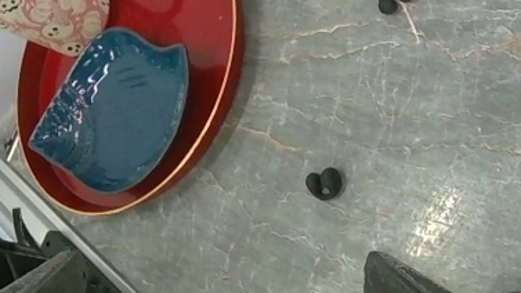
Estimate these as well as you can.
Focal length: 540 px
1. For this image, determine the depth of the blue dish near (x=109, y=125). (Unit: millimetres)
525 mm
2. Is the blue dish near (x=109, y=125) leftwards compared to the claw? True or false?
true
